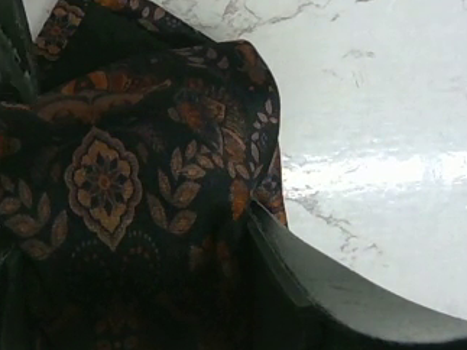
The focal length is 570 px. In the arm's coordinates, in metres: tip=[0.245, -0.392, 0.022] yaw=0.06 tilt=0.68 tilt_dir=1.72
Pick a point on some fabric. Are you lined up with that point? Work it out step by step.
Fabric: at (123, 180)
Where the gripper would land, going straight down: (143, 206)
Gap right in the picture ≈ -0.001 m
Gap up in the picture ≈ 0.017 m
Picture right, in the arm's axes = (cos(yaw), sin(yaw)) = (cos(0.06), sin(0.06)) = (0.998, 0.060)
Picture up, in the arm's axes = (-sin(yaw), cos(yaw)) = (-0.060, 0.998)
Move = gap right * picture right + gap up * picture up = -0.001 * (0.998, 0.060) + 0.017 * (-0.060, 0.998) = (-0.002, 0.017) m
New position = tip + move = (0.245, -0.392) + (-0.002, 0.017) = (0.243, -0.375) m
Distance to move = sqrt((-0.002)^2 + 0.017^2) = 0.017 m
Lined up (within 0.02 m)? 0.017 < 0.02, so yes
